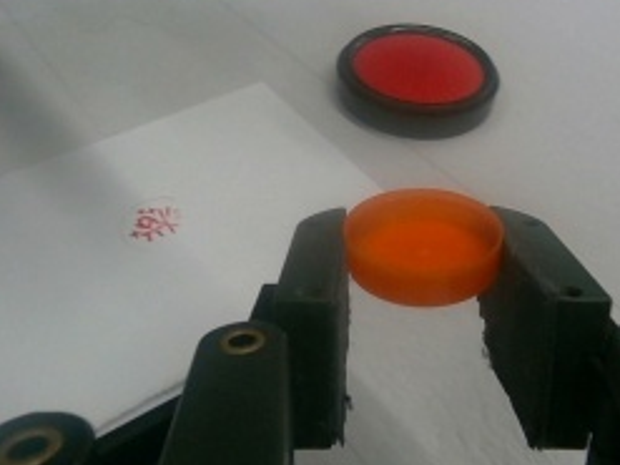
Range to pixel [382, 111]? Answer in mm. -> 209
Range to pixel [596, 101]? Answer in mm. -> 230
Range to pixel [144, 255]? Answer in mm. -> 177
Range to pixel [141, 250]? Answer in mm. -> 178
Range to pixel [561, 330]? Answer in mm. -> 65
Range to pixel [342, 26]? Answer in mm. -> 271
